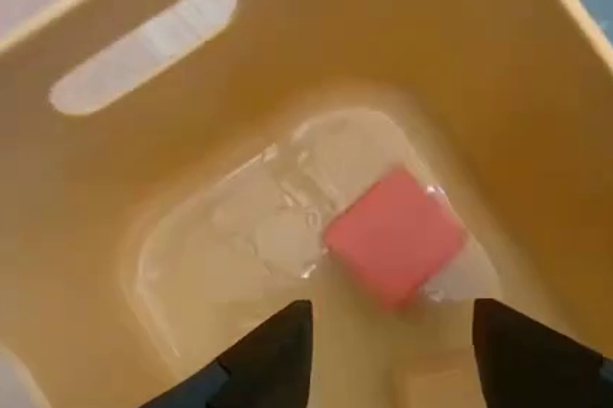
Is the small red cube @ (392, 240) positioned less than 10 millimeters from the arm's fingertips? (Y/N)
N
